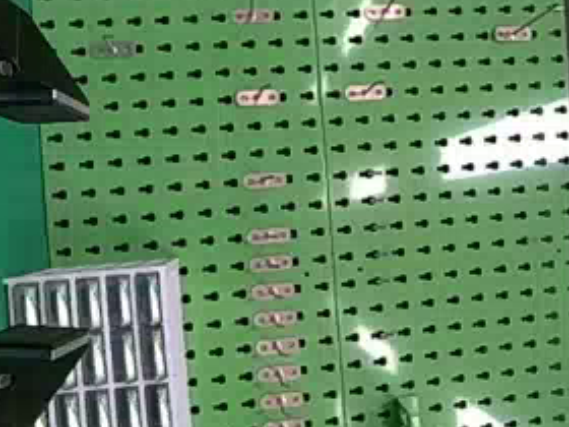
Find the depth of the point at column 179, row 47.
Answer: Looks like 78.0cm.
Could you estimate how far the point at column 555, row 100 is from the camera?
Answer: It's about 85.7cm away.
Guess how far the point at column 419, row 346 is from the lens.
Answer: I'd estimate 81.6cm.
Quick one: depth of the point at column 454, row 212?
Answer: About 83.1cm from the camera.
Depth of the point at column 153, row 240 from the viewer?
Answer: The camera is 76.6cm from the point at column 153, row 240.
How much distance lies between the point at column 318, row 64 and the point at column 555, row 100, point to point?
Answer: My estimate is 46.9cm.
